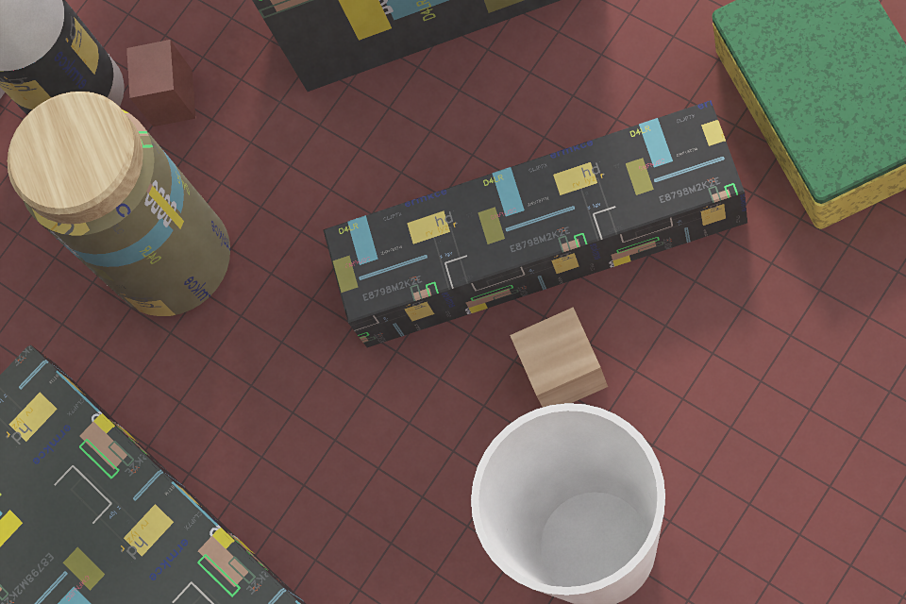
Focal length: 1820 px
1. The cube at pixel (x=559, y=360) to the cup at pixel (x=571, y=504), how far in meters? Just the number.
0.064
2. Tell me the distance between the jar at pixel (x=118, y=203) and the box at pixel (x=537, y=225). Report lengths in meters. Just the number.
0.185
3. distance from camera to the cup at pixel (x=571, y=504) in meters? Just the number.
0.803
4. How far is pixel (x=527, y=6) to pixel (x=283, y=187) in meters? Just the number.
0.147
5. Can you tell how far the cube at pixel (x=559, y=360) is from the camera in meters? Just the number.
0.797
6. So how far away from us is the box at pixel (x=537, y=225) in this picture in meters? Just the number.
0.811
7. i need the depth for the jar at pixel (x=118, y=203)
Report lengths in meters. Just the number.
0.758
